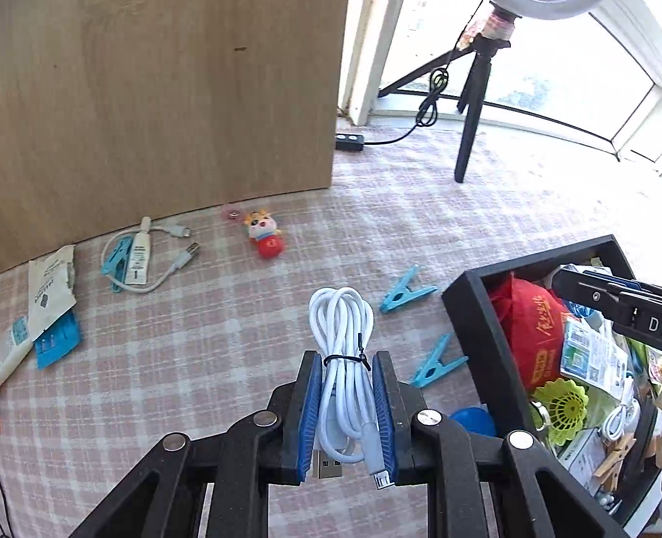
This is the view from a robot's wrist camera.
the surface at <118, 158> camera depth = 20 cm.
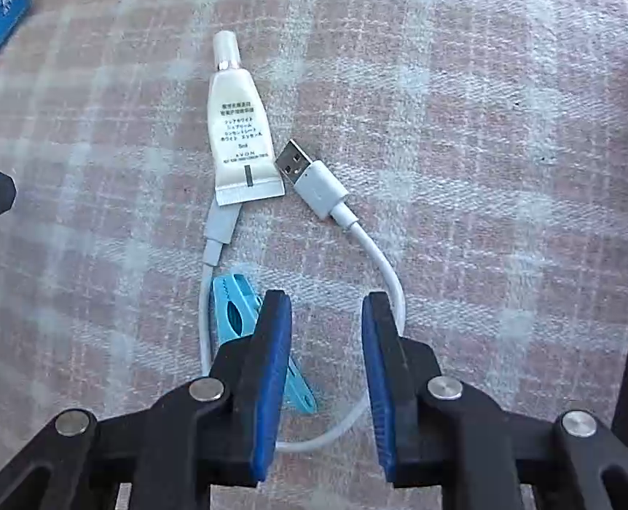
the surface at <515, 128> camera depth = 16 cm.
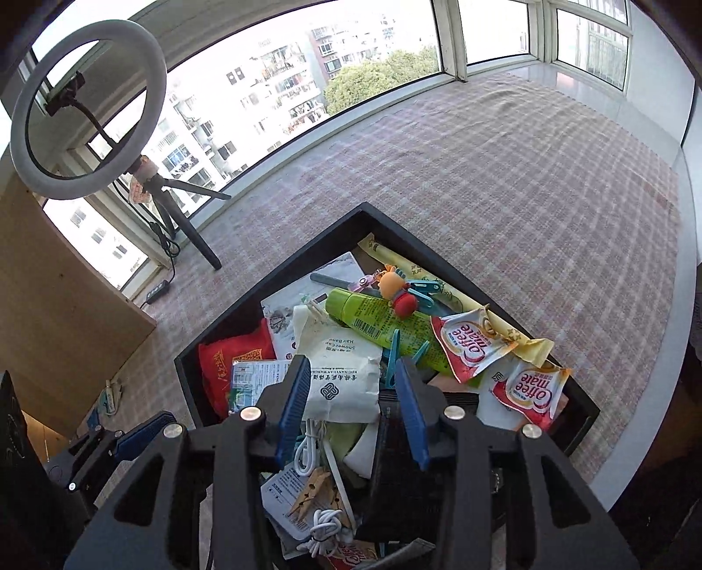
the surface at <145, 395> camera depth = 33 cm.
